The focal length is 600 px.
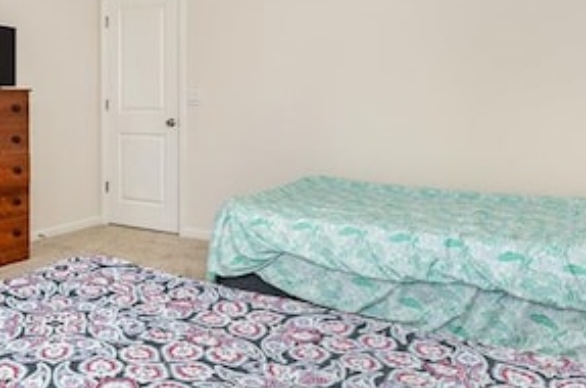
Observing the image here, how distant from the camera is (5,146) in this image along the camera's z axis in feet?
12.5

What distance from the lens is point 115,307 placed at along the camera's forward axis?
1.64 m

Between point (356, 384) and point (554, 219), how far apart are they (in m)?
2.13

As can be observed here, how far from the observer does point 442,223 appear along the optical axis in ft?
9.82

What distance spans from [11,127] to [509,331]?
316 cm

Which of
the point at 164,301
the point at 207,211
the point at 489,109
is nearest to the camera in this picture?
the point at 164,301

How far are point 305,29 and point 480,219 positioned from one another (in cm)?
195

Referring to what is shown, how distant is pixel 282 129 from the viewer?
4507 mm

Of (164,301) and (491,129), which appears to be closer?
(164,301)

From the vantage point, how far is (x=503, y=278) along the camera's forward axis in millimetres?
2718

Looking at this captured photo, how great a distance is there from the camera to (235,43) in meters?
4.55

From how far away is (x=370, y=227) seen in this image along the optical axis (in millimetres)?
2938

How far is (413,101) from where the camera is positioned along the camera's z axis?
13.5ft

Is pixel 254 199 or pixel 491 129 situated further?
pixel 491 129

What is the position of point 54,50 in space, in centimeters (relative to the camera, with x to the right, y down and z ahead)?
(-197, -118, 458)

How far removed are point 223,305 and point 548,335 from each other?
61.1 inches

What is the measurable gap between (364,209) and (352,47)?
57.1 inches

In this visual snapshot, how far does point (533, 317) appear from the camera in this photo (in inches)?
108

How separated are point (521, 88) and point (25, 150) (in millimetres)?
3264

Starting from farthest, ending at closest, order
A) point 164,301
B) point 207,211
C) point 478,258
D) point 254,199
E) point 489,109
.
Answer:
point 207,211, point 489,109, point 254,199, point 478,258, point 164,301

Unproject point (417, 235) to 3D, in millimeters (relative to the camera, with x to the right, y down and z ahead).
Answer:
(521, 166, 2845)

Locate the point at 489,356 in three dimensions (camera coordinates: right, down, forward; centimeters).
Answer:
(42, 35, 152)
